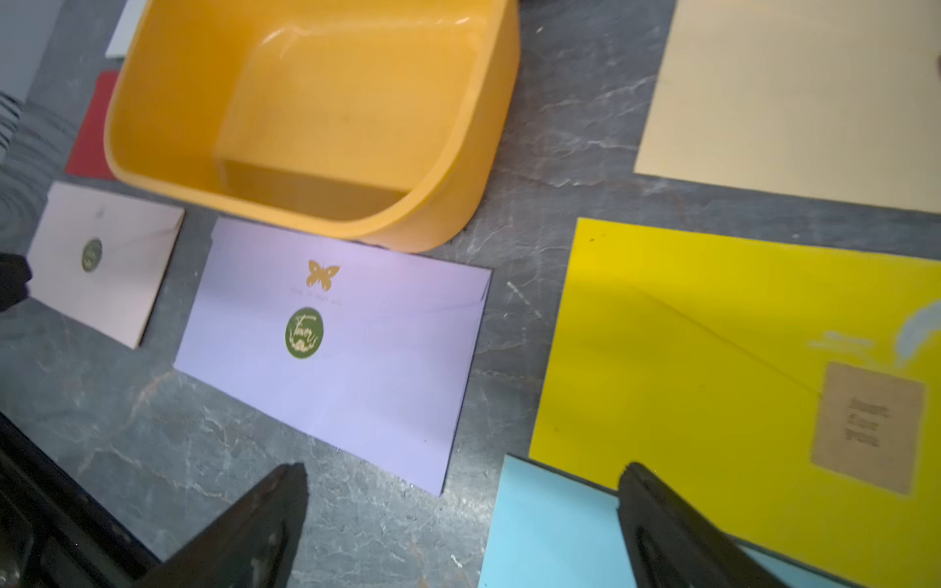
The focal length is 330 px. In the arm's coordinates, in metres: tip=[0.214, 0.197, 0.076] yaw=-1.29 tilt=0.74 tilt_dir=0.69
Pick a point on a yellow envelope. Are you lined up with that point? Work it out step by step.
Yellow envelope: pixel (704, 329)
Spot straight below the gripper: (512, 435)
Gap right in the picture ≈ 0.084 m
Gap up in the picture ≈ 0.046 m
Picture right, in the arm's axes = (cos(yaw), sin(yaw)) = (cos(-1.29), sin(-1.29)) = (0.277, -0.961)
Picture up, in the arm's axes = (-sin(yaw), cos(yaw)) = (0.961, 0.277)
Move = gap right × picture right + gap up × picture up = 0.084 × (0.277, -0.961) + 0.046 × (0.961, 0.277) = (0.067, -0.068) m
New position = tip + move = (0.214, 0.197) + (0.067, -0.068) = (0.281, 0.129) m
Distance to move = √(0.067² + (-0.068)²) = 0.095 m
Lined up (within 0.02 m)? 0.095 ≥ 0.02, so no
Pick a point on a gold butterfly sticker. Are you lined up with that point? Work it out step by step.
Gold butterfly sticker: pixel (321, 274)
Spot straight below the gripper: (512, 435)
Gap right in the picture ≈ -0.121 m
Gap up in the picture ≈ 0.083 m
Picture right, in the arm's axes = (cos(yaw), sin(yaw)) = (cos(-1.29), sin(-1.29)) = (0.277, -0.961)
Picture up, in the arm's axes = (-sin(yaw), cos(yaw)) = (0.961, 0.277)
Move = gap right × picture right + gap up × picture up = -0.121 × (0.277, -0.961) + 0.083 × (0.961, 0.277) = (0.046, 0.139) m
New position = tip + move = (0.214, 0.197) + (0.046, 0.139) = (0.260, 0.336) m
Distance to move = √(0.046² + 0.139²) = 0.146 m
Lined up (within 0.02 m)? 0.146 ≥ 0.02, so no
